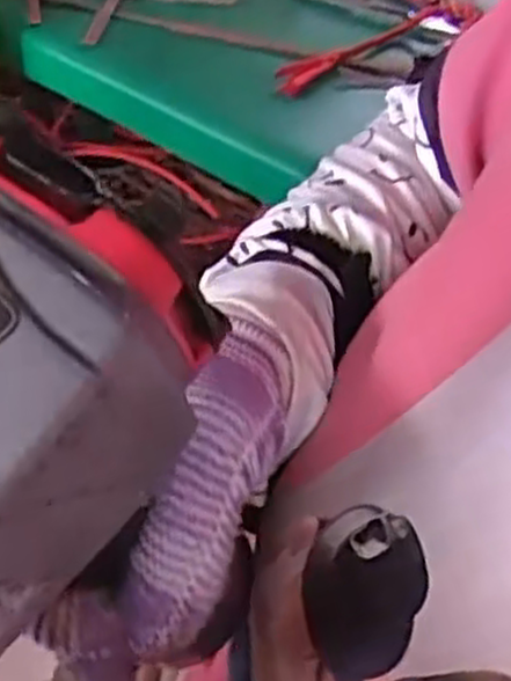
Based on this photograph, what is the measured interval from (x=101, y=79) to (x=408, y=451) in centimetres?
57.7

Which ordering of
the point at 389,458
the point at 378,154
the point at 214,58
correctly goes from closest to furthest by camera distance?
the point at 389,458 < the point at 378,154 < the point at 214,58

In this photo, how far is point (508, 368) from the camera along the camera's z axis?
0.211 meters

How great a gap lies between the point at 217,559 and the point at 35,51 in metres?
0.649

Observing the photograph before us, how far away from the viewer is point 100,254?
136mm

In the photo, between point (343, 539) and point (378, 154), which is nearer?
point (343, 539)

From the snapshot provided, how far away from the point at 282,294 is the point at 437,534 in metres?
0.091

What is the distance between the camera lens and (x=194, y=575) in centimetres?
20.3

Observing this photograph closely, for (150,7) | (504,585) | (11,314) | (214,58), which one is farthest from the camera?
(150,7)

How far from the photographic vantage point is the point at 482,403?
21.3cm

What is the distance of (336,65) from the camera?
2.464 feet

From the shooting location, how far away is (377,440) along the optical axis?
0.792 ft

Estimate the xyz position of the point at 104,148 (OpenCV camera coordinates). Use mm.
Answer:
(-244, -308, 1446)

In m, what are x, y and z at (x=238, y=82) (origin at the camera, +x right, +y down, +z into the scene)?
(-0.015, -0.203, 0.721)

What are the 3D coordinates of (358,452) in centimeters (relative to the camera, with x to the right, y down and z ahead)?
(2.7, 3.0, 24.7)

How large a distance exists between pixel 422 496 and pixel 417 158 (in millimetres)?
172

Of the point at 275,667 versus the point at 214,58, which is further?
the point at 214,58

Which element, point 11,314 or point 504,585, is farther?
point 504,585

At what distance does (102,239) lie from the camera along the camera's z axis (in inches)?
5.38

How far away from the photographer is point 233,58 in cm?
74.4

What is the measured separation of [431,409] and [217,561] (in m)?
0.066

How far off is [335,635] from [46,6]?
75.4 cm

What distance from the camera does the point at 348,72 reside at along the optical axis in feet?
2.458
